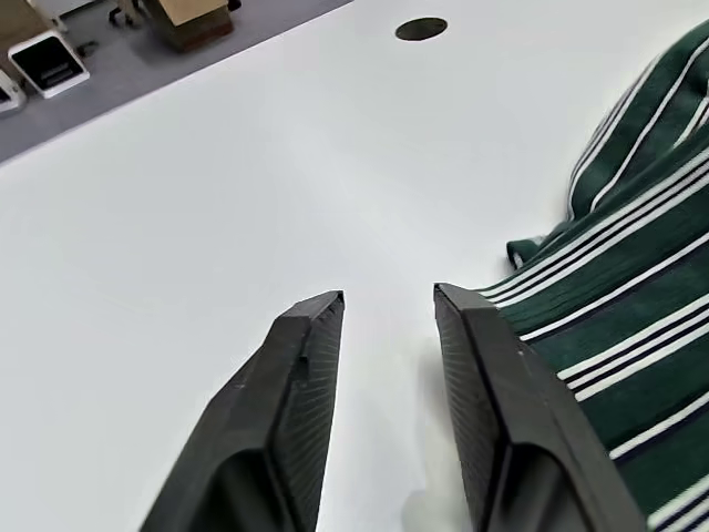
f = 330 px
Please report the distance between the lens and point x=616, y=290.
13.4 cm.

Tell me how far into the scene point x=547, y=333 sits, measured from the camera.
13.1 cm.

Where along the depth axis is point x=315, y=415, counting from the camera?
6.9 cm.

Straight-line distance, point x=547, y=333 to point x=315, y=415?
10.3 cm.

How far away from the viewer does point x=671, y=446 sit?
11.1 cm.

